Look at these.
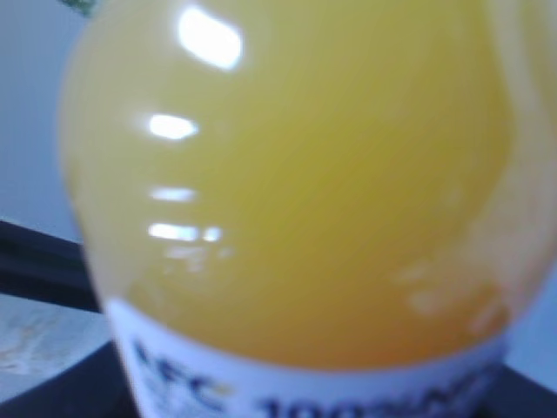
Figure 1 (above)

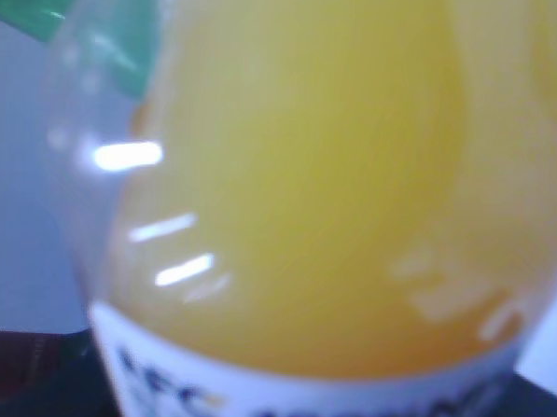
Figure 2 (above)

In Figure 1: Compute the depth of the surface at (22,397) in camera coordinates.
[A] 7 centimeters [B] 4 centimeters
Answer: [A]
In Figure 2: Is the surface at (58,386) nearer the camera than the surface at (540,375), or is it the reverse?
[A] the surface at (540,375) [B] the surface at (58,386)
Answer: [B]
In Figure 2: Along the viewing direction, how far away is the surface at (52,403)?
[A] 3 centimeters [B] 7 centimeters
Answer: [B]
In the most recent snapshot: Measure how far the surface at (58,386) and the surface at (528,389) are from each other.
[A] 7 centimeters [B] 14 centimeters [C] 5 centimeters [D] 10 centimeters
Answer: [A]
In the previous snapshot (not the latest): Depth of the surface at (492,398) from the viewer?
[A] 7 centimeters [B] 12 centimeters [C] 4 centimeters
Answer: [A]
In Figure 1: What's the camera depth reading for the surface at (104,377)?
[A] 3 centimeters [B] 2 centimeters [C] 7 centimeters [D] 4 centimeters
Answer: [C]
